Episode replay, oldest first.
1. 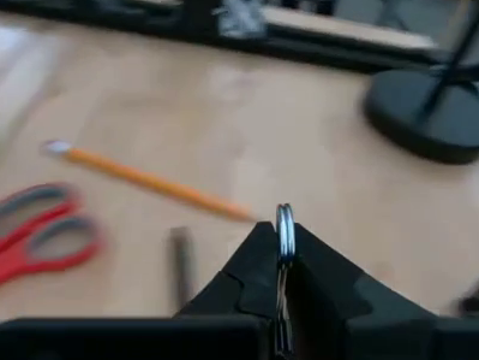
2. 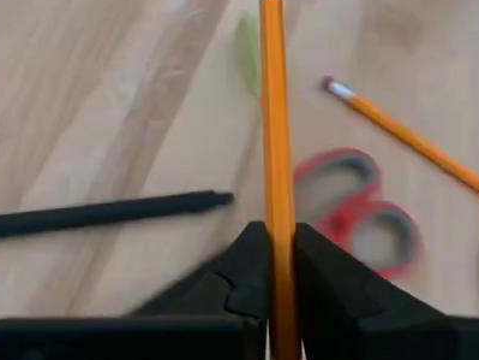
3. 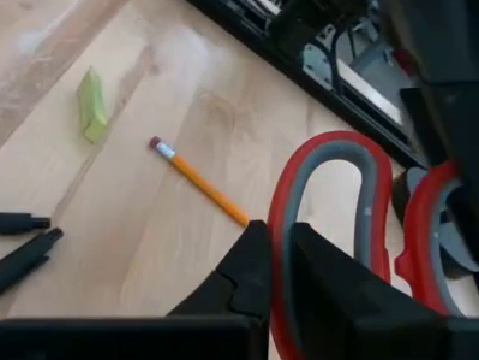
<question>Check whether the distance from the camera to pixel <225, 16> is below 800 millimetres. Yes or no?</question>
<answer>yes</answer>
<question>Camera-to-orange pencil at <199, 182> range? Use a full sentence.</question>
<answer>The estimated depth of the orange pencil at <199, 182> from the camera is 292 millimetres.</answer>
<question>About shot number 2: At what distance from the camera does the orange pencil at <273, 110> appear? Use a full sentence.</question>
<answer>The orange pencil at <273, 110> appears at a camera distance of 107 millimetres.</answer>
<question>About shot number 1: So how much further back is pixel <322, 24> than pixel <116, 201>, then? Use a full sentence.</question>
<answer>The distance from the camera to pixel <322, 24> exceeds that to pixel <116, 201> by 310 millimetres.</answer>
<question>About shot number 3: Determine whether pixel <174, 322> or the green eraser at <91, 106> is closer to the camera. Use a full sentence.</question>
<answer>Looking at pixel <174, 322> and the green eraser at <91, 106>, the camera sits closer to pixel <174, 322>.</answer>
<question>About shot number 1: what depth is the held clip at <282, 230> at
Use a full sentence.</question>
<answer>The held clip at <282, 230> has a depth from the camera of 98 millimetres.</answer>
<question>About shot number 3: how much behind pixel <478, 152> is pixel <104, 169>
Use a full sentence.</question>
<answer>Relative to pixel <478, 152>, pixel <104, 169> is further back by 161 millimetres.</answer>
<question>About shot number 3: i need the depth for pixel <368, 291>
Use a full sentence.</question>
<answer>From where the picture was taken, pixel <368, 291> is about 66 millimetres away.</answer>
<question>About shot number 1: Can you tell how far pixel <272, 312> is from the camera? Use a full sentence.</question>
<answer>Measured from the camera, pixel <272, 312> is 61 millimetres away.</answer>
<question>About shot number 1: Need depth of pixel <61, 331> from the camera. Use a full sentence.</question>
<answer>From the lens, pixel <61, 331> is about 35 millimetres away.</answer>
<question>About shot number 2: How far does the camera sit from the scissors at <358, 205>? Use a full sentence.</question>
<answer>From the lens, the scissors at <358, 205> are about 206 millimetres away.</answer>
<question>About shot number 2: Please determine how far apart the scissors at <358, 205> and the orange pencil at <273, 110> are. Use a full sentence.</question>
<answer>distance from the scissors at <358, 205> to the orange pencil at <273, 110> is roughly 117 millimetres</answer>
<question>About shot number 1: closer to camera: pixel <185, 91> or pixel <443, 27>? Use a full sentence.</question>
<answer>Between pixel <185, 91> and pixel <443, 27>, the lens is nearest to pixel <185, 91>.</answer>
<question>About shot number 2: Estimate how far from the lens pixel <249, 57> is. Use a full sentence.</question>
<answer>In camera coordinates, pixel <249, 57> has a depth of 237 millimetres.</answer>
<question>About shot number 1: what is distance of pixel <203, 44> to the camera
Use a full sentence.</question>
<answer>Pixel <203, 44> sits 501 millimetres from the camera.</answer>
